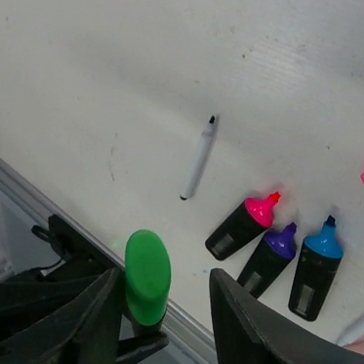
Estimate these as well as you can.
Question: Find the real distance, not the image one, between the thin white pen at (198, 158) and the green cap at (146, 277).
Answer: 0.195 m.

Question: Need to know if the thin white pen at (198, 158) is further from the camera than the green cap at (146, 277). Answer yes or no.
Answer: Yes.

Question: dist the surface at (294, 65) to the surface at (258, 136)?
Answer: 0.055 m.

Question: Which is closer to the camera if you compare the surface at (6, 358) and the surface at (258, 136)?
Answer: The surface at (6, 358).

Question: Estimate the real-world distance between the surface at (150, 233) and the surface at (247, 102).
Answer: 0.162 m.

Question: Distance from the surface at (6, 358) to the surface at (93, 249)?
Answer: 0.435 m.

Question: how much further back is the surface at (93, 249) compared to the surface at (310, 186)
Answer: 0.230 m.

